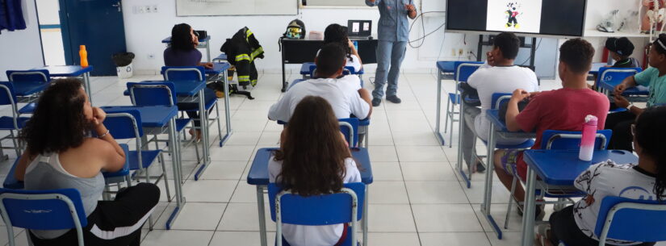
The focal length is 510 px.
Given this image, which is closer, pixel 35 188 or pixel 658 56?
pixel 35 188

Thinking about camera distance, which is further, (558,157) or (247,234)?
(247,234)

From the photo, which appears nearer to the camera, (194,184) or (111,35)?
(194,184)

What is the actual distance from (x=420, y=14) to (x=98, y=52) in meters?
4.92

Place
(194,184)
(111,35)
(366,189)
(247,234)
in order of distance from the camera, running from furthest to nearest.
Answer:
1. (111,35)
2. (194,184)
3. (247,234)
4. (366,189)

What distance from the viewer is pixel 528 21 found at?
20.9 feet

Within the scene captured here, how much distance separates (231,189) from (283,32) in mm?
4549

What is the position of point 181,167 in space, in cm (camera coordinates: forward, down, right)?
(371, 32, -110)

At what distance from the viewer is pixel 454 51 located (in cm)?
782

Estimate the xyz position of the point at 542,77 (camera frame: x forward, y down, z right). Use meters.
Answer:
(7.38, -0.65, 3.02)

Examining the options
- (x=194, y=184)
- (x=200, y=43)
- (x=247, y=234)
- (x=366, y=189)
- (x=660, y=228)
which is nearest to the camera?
(x=660, y=228)

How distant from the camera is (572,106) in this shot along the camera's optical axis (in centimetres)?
246

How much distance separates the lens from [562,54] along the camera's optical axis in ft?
8.30

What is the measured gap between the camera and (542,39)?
7.26 metres

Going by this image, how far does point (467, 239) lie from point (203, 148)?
6.90 feet

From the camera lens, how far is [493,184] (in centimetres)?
360

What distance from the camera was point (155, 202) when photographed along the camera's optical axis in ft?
7.85

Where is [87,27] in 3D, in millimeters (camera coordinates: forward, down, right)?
(7680, -1435, -3696)

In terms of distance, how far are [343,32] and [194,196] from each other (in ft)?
6.19

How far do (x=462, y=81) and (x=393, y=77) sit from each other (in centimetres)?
178

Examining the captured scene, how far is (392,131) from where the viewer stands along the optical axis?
4.94m

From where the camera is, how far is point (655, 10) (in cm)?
666

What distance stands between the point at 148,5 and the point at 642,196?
290 inches
